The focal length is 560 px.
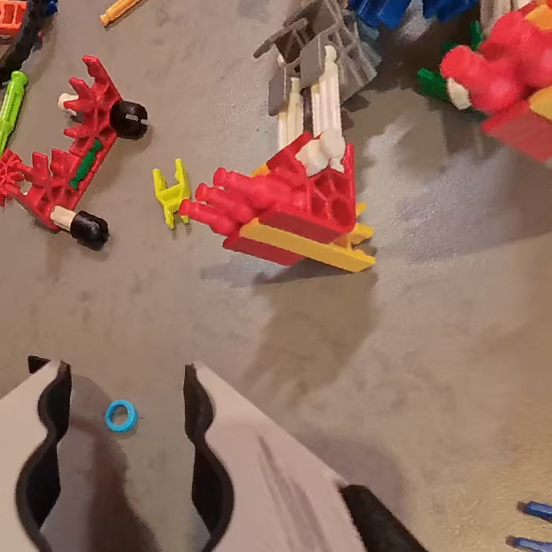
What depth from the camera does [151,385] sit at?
0.15 meters

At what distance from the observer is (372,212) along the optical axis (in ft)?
0.54

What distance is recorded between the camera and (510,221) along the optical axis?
0.16 meters

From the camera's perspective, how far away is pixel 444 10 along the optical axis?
0.16 meters

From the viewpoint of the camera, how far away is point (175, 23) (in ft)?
0.71

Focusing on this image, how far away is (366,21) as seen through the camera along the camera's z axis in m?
0.17

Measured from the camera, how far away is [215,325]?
160 millimetres

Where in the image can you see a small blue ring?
[120, 415]

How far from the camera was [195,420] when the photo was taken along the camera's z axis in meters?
0.12
